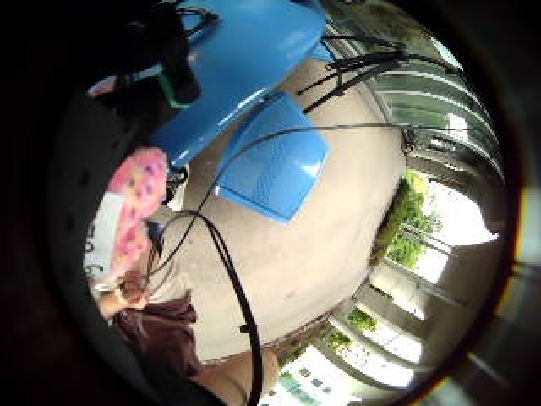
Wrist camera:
> So how far away from us is point (296, 261) in this picture in m?
1.47
> So how far away from us is point (360, 244) in this picture in m?
2.60
> So how far away from us is point (344, 257) in this picture in m?
2.26
